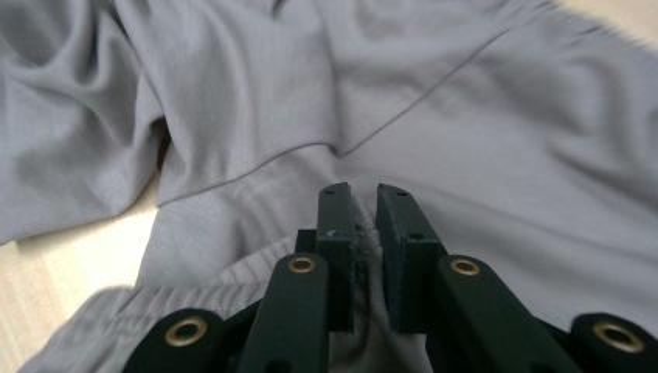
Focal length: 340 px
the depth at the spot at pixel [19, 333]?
12.8cm.
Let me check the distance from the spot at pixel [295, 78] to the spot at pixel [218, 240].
8.8cm.
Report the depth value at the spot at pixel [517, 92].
17.4cm.
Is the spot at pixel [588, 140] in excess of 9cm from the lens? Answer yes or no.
Yes.
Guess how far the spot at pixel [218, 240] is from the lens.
12.3cm.
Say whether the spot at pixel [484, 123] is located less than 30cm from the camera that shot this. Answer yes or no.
Yes.
